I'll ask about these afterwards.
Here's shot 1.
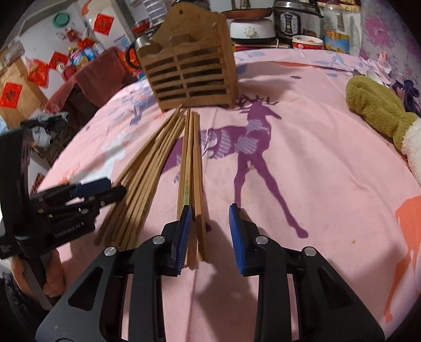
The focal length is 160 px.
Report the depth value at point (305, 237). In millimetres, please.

102

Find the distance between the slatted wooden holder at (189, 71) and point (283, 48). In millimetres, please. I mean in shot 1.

615

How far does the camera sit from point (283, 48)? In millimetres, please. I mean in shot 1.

524

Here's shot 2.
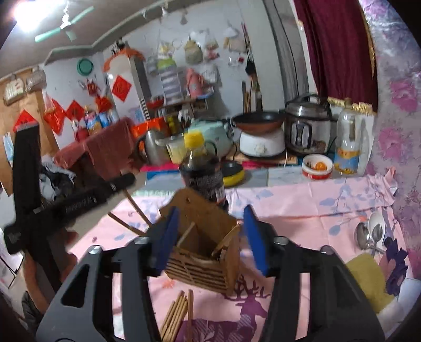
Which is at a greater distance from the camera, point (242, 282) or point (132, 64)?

point (132, 64)

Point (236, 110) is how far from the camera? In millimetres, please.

2180

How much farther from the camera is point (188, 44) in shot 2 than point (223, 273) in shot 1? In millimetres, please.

1644

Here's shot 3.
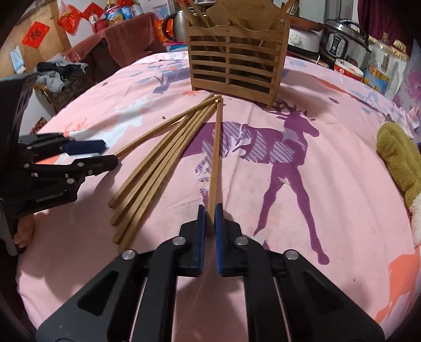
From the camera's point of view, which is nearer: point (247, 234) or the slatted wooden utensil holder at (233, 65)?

point (247, 234)

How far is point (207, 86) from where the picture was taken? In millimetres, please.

244

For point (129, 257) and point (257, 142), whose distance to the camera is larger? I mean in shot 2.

point (257, 142)

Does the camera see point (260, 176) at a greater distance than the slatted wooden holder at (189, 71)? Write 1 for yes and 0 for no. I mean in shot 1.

0

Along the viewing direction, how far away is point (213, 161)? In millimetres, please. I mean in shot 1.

172

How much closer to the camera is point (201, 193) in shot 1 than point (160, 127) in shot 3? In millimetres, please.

41

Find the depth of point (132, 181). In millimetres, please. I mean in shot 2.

184

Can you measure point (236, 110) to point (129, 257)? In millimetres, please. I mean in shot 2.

2323

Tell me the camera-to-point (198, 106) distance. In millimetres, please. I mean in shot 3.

209

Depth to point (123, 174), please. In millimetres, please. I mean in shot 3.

153

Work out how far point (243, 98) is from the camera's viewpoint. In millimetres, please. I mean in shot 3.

235

